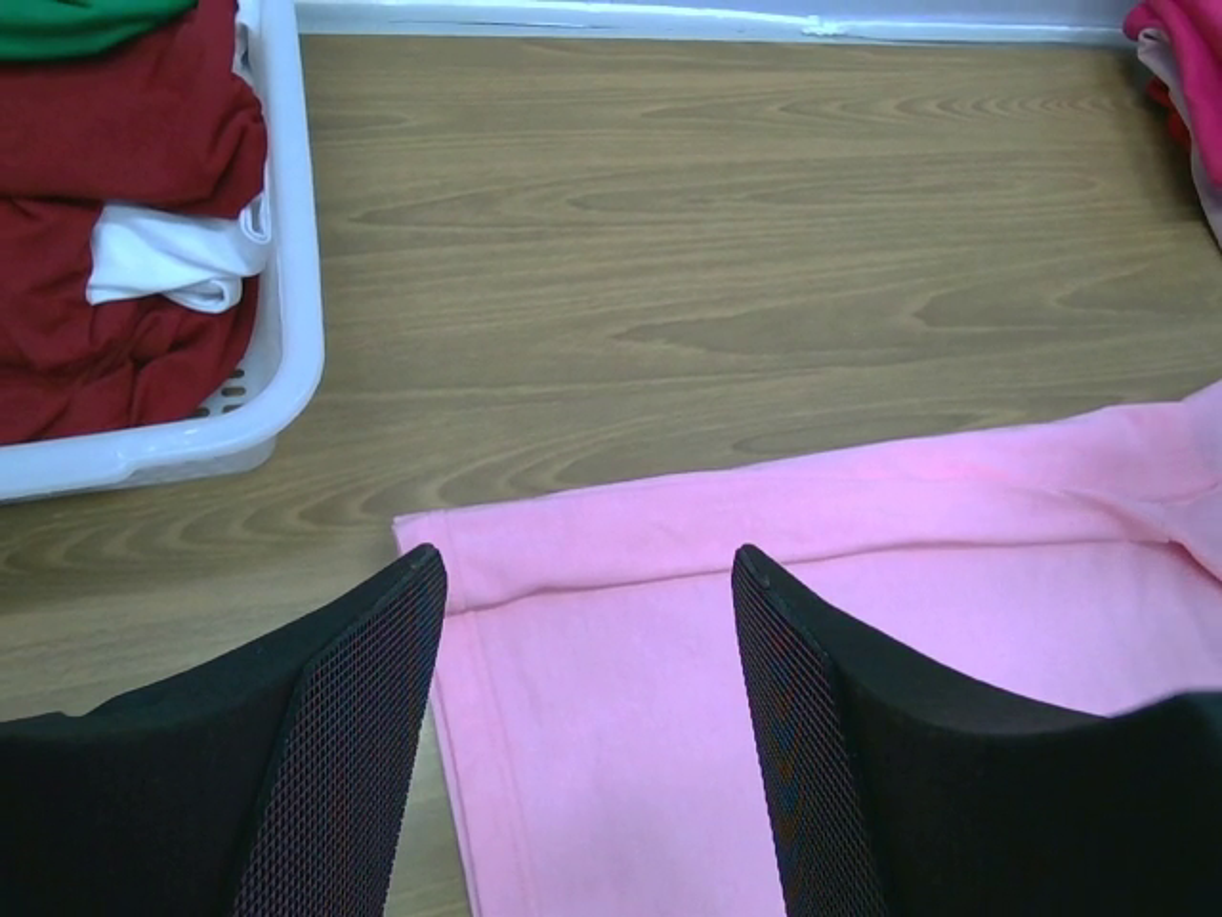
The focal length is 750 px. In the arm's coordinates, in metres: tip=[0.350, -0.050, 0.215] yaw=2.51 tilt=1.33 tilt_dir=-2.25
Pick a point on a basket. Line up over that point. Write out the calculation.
Basket: pixel (231, 430)
Where the gripper would land: (523, 705)
Offset right in the picture: about -0.104 m
Offset up in the picture: about 0.068 m
Picture right, in the arm's axes = (cos(yaw), sin(yaw)) = (cos(2.51), sin(2.51)) = (-0.807, 0.590)
Picture up, in the arm's axes = (-sin(yaw), cos(yaw)) = (-0.590, -0.807)
Move = offset right * picture right + offset up * picture up = -0.104 * (-0.807, 0.590) + 0.068 * (-0.590, -0.807) = (0.044, -0.116) m
Target = tip + move = (0.350, -0.050) + (0.044, -0.116) = (0.394, -0.166) m
Length of the move = sqrt(0.044^2 + (-0.116)^2) = 0.124 m
Lined up before moving (within 0.02 m)? 0.124 >= 0.02, so no
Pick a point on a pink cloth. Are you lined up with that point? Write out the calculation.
Pink cloth: pixel (1045, 558)
Where the gripper would land: (523, 705)
Offset right in the picture: about 0.274 m
Offset up in the picture: about 0.080 m
Picture right, in the arm's axes = (cos(yaw), sin(yaw)) = (cos(2.51), sin(2.51)) = (-0.807, 0.590)
Picture up, in the arm's axes = (-sin(yaw), cos(yaw)) = (-0.590, -0.807)
Move = offset right * picture right + offset up * picture up = 0.274 * (-0.807, 0.590) + 0.080 * (-0.590, -0.807) = (-0.268, 0.097) m
Target = tip + move = (0.350, -0.050) + (-0.268, 0.097) = (0.082, 0.047) m
Length of the move = sqrt((-0.268)^2 + 0.097^2) = 0.285 m
Lined up (within 0.02 m)? 0.285 >= 0.02, so no
